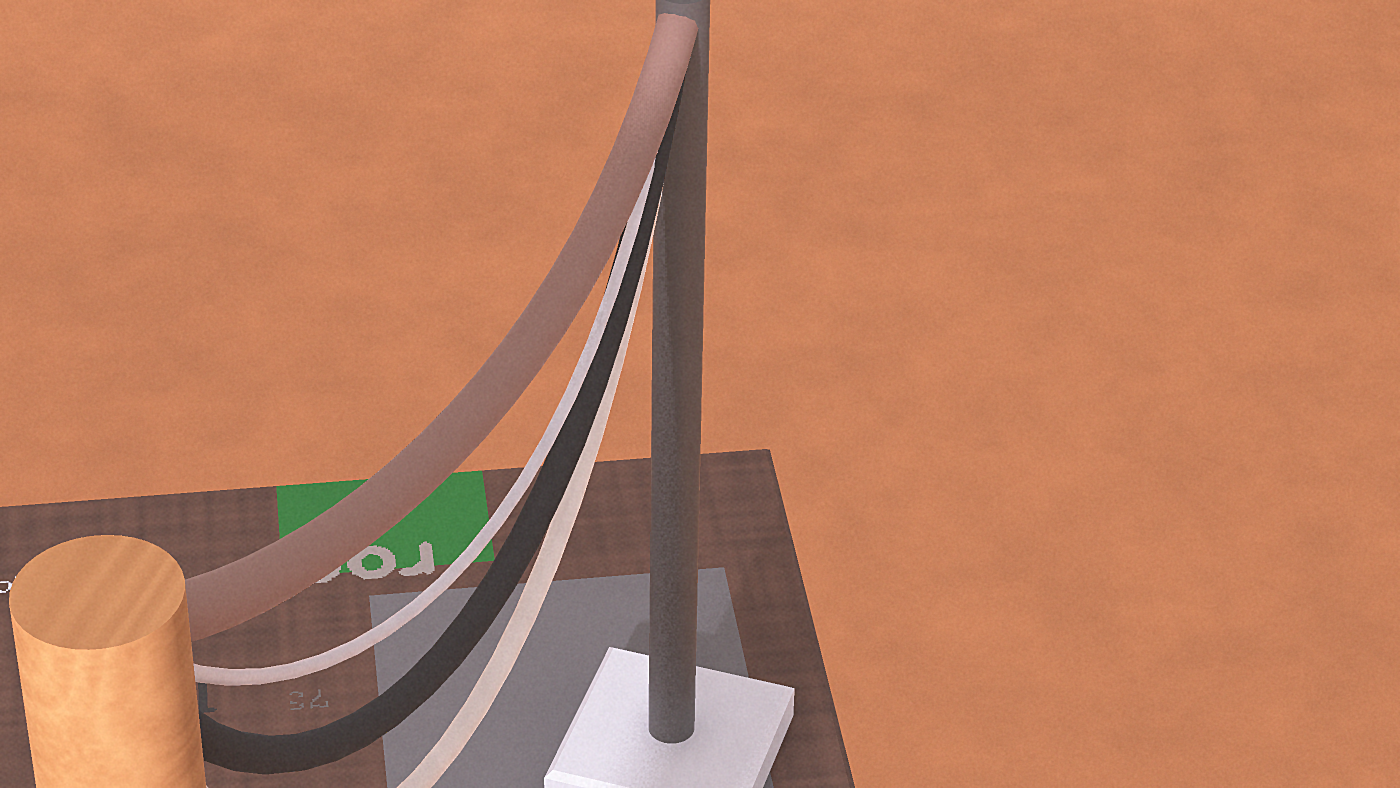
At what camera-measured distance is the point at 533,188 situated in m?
2.312

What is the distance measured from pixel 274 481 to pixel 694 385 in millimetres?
1200

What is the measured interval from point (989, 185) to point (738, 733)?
1396 mm

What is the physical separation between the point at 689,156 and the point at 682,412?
0.269 ft

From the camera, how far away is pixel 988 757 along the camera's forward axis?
6.133 ft

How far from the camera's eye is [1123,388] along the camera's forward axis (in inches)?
84.33

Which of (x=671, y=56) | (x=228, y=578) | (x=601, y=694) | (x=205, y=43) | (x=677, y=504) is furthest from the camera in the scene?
(x=205, y=43)

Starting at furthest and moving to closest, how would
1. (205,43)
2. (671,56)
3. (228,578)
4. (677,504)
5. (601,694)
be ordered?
(205,43), (601,694), (677,504), (671,56), (228,578)

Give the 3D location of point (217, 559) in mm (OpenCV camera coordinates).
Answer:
(-152, 52, 1044)

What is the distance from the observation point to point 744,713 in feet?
3.185

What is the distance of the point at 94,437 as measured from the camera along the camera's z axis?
6.837ft

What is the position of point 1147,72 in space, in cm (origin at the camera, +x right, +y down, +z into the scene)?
(33.0, -23.7, 244.6)

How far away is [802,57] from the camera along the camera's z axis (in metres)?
2.454

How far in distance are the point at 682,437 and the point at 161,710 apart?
36.7 centimetres

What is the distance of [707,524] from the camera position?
1062 millimetres

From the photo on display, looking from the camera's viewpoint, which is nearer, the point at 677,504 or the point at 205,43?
the point at 677,504

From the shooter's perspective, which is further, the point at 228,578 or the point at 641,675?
the point at 641,675

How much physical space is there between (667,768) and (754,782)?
0.025 m

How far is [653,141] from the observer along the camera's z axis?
0.797 metres

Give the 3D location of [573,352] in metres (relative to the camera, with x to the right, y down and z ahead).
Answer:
(-0.083, -0.027, 2.163)

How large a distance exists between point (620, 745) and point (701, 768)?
2.5 cm

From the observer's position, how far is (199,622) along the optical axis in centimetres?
56.5
